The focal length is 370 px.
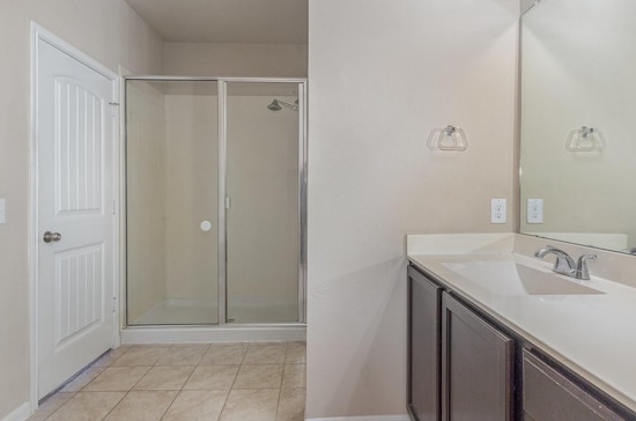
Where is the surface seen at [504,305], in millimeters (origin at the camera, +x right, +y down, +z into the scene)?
(482, 245, 943)

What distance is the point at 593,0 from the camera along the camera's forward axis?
133 centimetres

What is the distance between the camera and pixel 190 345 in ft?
9.45

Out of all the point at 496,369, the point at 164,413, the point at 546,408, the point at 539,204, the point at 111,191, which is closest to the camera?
the point at 546,408

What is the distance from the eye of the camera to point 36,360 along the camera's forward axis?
6.55ft

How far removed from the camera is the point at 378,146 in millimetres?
1735

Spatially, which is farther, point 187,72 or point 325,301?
point 187,72

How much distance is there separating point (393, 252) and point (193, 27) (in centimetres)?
291

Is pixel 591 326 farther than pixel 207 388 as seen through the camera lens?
No

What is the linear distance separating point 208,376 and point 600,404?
88.1 inches

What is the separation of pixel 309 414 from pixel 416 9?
2.00m

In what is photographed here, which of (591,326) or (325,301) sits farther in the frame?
(325,301)

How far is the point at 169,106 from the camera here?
3.24 meters

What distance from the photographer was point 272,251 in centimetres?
321

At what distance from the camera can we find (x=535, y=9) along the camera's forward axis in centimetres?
162

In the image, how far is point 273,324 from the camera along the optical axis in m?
2.97

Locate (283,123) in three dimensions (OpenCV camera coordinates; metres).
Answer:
(-0.29, -0.76, 3.14)

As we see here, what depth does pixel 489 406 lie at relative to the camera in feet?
3.05

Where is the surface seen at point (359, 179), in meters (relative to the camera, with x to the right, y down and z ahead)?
(0.20, -0.15, 1.74)

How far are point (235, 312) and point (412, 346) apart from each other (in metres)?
1.81

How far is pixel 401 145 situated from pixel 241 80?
1.80 metres

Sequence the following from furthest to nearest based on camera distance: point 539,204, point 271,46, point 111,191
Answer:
point 271,46 → point 111,191 → point 539,204

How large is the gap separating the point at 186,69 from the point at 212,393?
9.93 feet
